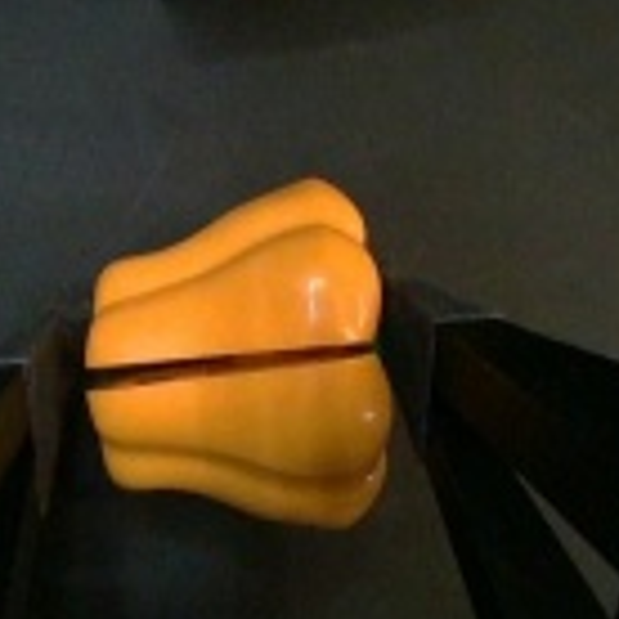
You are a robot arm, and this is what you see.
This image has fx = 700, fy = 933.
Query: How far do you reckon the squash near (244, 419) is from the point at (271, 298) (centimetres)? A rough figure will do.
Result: around 2 cm
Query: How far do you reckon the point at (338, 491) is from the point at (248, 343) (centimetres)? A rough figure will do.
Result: around 3 cm
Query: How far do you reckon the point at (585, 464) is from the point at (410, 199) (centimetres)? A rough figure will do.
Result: around 10 cm
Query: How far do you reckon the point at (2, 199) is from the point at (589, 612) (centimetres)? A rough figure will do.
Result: around 13 cm
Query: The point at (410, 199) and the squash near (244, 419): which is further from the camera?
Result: the point at (410, 199)
